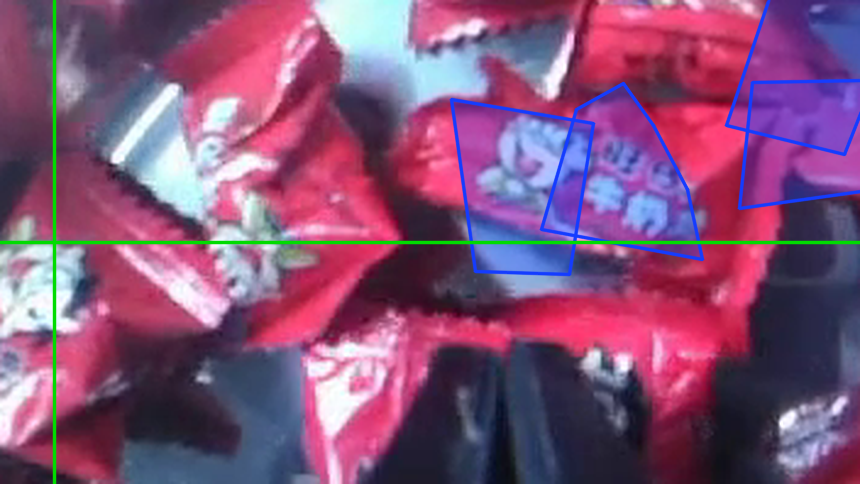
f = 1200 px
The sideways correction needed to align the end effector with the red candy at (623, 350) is 1.2 centimeters right.
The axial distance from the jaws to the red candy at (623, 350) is 0.5 centimeters.
